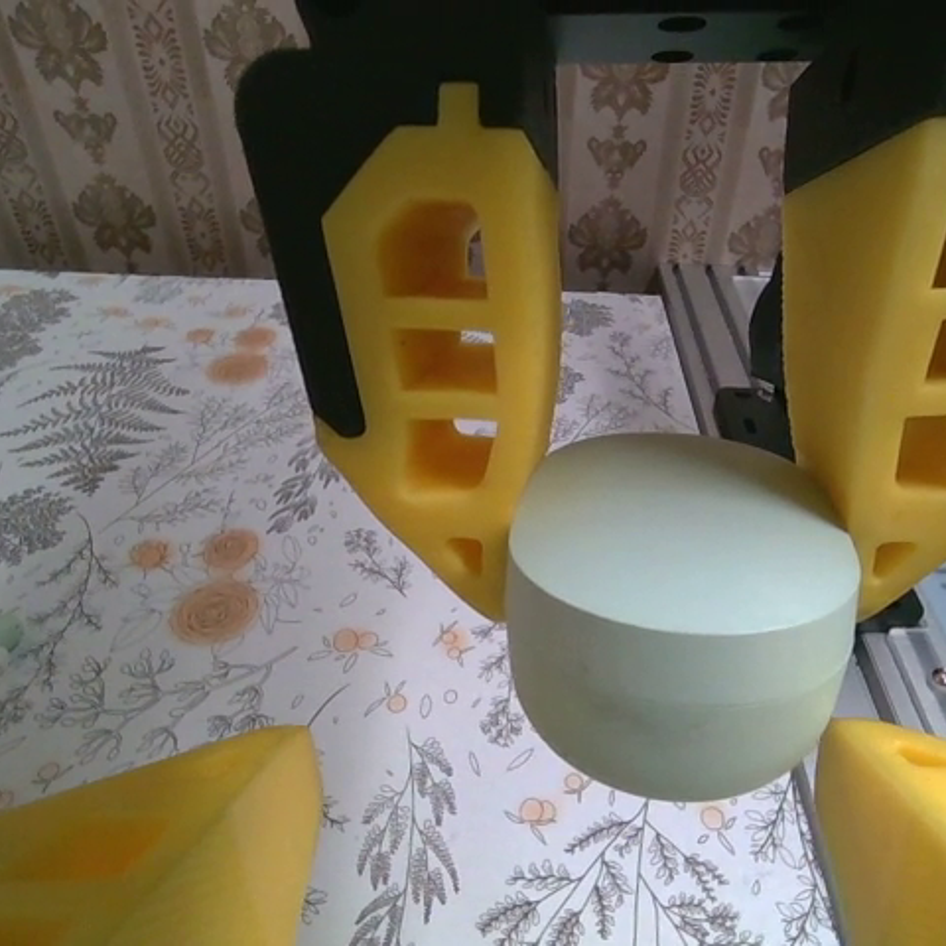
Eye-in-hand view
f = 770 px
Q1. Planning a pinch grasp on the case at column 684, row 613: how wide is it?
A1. The case at column 684, row 613: about 36 mm.

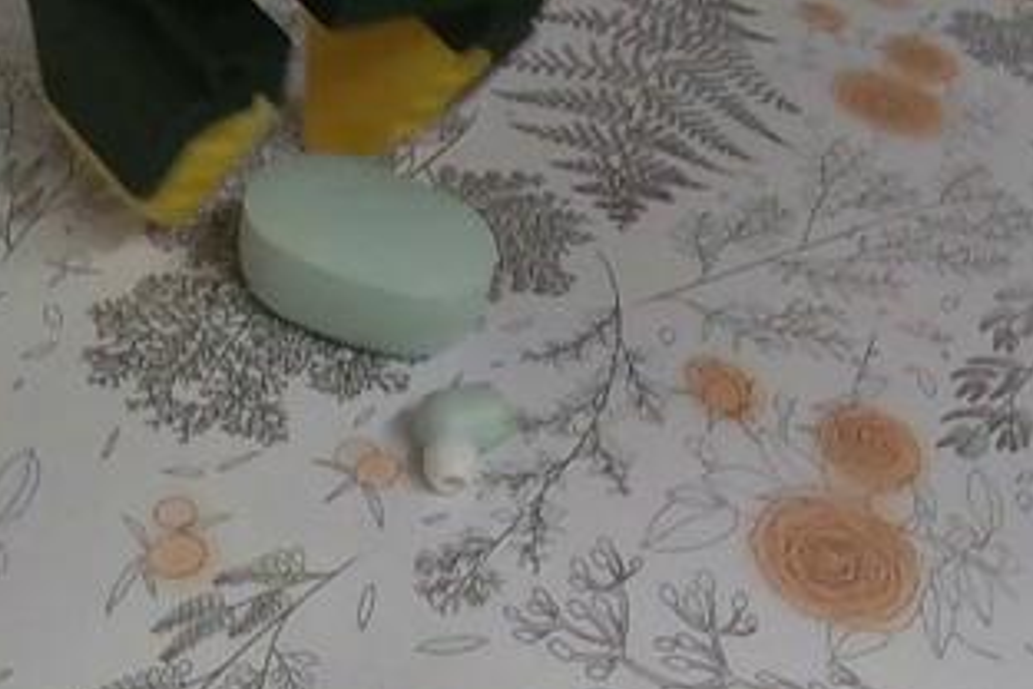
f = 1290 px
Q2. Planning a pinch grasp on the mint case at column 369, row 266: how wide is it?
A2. The mint case at column 369, row 266: about 58 mm.

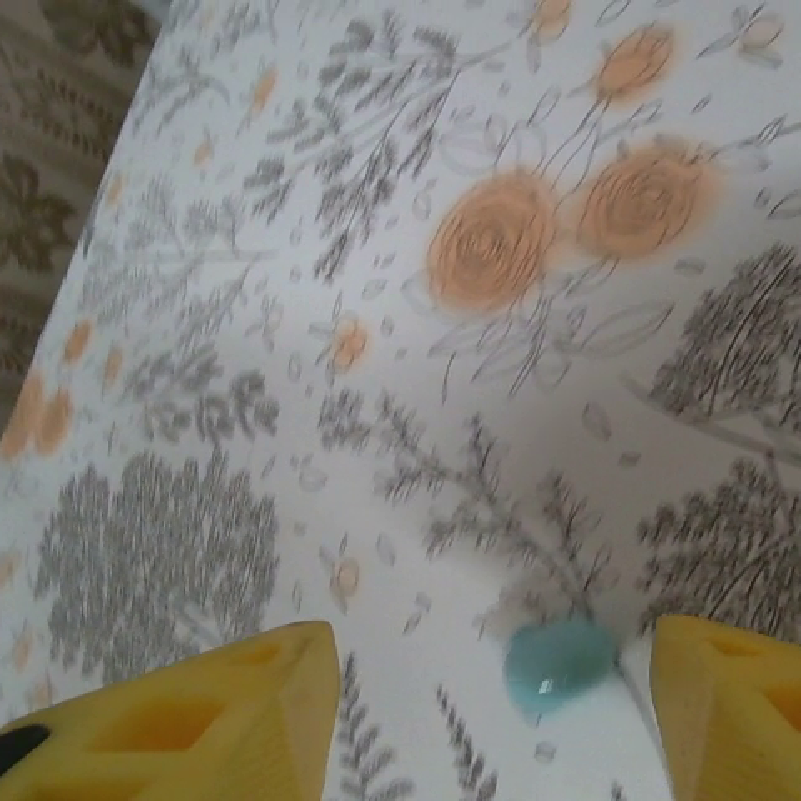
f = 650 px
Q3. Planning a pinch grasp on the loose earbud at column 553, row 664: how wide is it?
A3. The loose earbud at column 553, row 664: about 16 mm.

